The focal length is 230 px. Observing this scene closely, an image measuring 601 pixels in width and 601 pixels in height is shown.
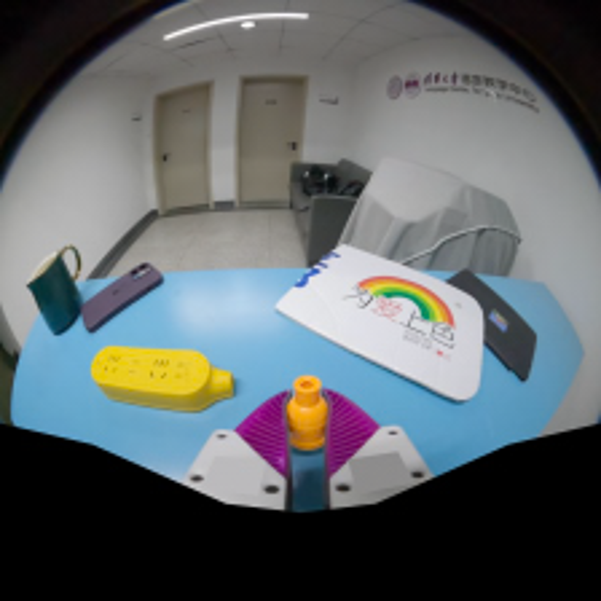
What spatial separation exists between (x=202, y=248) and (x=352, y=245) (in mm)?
1705

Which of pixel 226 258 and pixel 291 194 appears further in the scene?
pixel 291 194

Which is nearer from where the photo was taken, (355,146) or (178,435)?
(178,435)

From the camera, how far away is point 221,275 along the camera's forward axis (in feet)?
1.185

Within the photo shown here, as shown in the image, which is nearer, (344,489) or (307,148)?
(344,489)

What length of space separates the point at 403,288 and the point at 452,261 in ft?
1.511

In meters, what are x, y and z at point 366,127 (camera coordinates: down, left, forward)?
(-1.982, -0.750, 2.074)

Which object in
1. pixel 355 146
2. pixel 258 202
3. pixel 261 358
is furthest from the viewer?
pixel 258 202

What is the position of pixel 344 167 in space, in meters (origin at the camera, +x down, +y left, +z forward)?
(-1.624, -0.538, 2.528)

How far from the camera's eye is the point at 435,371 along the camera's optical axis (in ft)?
0.746

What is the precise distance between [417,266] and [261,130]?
3092mm

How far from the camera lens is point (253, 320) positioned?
29.2 centimetres

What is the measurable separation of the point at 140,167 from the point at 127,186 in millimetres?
488

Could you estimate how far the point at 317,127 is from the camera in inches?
101.18

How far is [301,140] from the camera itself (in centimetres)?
268.9

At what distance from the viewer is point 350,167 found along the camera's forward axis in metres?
2.387

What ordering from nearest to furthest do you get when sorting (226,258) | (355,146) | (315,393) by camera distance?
(315,393), (226,258), (355,146)

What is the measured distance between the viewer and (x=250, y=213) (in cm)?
302.5

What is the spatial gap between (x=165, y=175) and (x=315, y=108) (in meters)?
2.398

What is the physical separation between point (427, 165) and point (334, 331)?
1692 millimetres

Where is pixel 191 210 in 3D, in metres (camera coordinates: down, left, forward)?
(-1.352, 1.654, 3.105)

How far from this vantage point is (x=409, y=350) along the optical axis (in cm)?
25.3

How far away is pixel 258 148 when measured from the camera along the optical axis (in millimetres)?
2763
